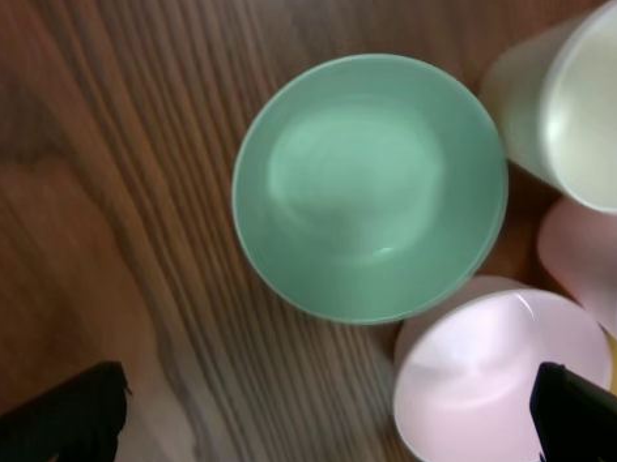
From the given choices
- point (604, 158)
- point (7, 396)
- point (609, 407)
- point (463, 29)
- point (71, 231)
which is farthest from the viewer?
point (7, 396)

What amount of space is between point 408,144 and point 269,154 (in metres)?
0.075

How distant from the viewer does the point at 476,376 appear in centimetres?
27.3

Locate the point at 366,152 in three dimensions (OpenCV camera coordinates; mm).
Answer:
(32, -43, 229)

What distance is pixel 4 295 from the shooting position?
9.68 inches

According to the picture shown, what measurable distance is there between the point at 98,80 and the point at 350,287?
0.167m

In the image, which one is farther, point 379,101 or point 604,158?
point 379,101

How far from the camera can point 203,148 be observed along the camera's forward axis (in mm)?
226

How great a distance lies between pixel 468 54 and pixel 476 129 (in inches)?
2.08

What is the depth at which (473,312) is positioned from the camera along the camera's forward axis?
0.854 feet

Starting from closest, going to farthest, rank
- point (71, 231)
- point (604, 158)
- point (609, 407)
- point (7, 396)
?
point (609, 407) → point (604, 158) → point (71, 231) → point (7, 396)

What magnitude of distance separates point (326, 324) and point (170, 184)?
12.1 centimetres

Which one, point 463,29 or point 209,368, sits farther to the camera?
point 209,368

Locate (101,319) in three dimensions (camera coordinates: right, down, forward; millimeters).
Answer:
(-120, 51, 253)

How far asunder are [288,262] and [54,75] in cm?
14.8

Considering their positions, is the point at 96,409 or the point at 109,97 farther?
the point at 109,97

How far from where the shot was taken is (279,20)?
0.209 m

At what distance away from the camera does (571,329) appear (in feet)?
0.732

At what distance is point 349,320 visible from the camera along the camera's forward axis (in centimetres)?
20.9

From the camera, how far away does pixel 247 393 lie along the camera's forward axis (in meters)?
0.272

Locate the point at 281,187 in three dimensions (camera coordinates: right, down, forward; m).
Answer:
(-0.014, -0.024, 0.233)

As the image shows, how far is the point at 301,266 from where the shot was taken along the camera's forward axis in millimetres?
242

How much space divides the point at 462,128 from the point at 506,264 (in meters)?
0.098
